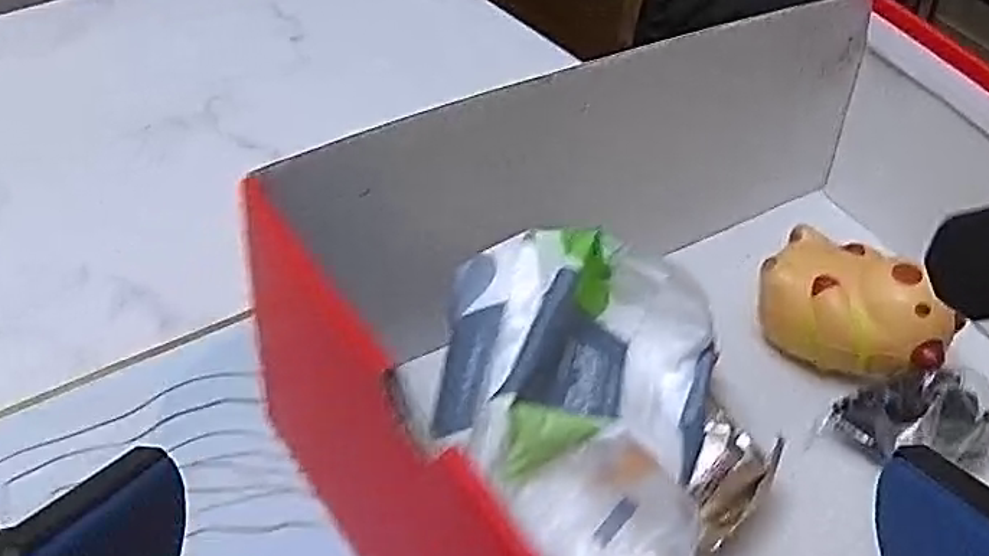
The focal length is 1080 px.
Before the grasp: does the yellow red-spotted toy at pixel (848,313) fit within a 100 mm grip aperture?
Yep

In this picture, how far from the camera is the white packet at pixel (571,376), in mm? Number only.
303

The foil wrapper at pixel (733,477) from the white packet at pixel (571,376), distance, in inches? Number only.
2.6

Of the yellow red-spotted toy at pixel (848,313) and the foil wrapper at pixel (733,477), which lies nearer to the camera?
foil wrapper

